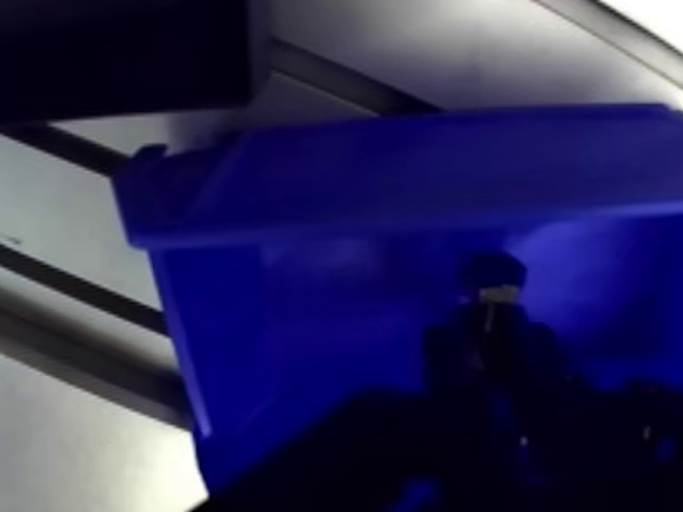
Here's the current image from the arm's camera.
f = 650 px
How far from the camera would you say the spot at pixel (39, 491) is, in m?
0.249

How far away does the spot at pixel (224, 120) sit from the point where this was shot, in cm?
18.4

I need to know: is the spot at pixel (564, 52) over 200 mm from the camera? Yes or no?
no

